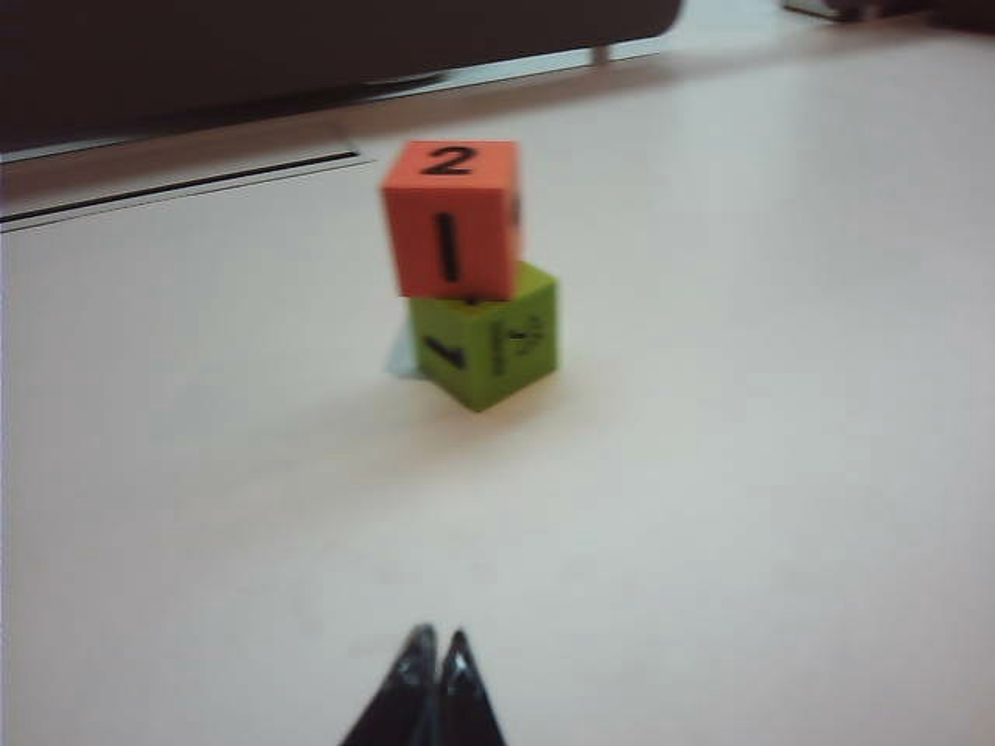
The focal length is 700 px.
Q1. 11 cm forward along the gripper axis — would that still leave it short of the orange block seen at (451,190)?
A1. Yes.

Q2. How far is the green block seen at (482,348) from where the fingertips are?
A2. Distance is 217 mm.

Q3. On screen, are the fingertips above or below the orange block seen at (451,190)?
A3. In the image, the fingertips are below the orange block seen at (451,190).

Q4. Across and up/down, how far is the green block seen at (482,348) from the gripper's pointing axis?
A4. Go 5 mm left and 59 mm down.

